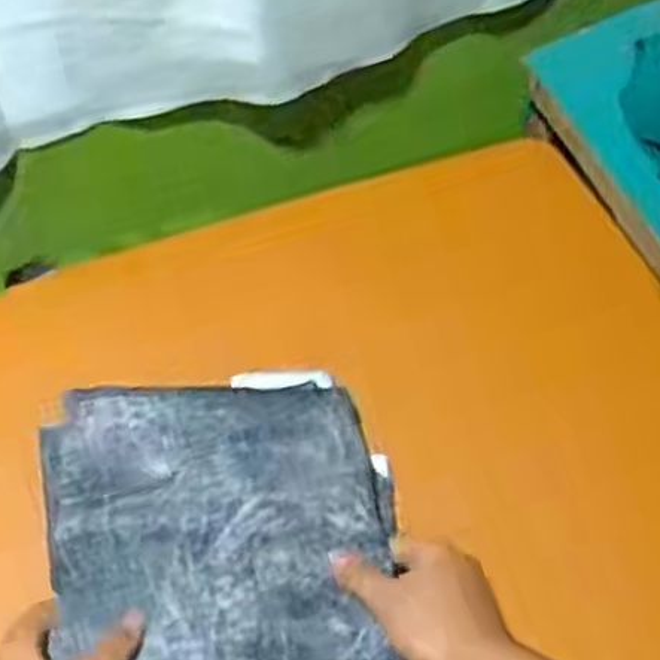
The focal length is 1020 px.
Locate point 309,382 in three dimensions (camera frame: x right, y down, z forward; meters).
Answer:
(-0.013, 0.033, 0.654)

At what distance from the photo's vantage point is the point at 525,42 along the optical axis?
3.575ft

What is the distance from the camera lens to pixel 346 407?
0.639 meters

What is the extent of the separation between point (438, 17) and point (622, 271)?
31.8 cm

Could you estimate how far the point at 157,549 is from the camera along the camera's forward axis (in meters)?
0.568

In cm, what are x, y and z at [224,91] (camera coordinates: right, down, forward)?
(-9.2, -20.7, 89.4)

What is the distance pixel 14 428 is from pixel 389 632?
0.371 m

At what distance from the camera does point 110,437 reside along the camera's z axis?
0.592 meters

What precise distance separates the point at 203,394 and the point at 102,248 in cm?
49.1

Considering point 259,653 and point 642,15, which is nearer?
point 259,653

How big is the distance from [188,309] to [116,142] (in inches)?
9.90

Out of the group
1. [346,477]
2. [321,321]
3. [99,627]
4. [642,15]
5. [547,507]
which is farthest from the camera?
[642,15]

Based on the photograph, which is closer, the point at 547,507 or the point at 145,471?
the point at 145,471

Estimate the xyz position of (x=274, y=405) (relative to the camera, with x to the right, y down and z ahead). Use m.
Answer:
(-0.033, 0.046, 0.616)

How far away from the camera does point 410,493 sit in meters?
0.828

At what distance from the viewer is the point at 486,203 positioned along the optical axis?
81.7 centimetres

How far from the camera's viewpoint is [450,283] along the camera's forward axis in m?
0.828

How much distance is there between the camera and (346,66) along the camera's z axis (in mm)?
908

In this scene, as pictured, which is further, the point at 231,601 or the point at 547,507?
the point at 547,507

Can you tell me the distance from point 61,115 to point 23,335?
18.9cm

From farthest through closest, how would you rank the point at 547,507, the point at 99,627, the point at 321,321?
the point at 321,321 → the point at 547,507 → the point at 99,627

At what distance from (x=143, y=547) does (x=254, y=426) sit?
0.304 ft

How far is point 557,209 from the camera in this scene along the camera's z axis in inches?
30.84
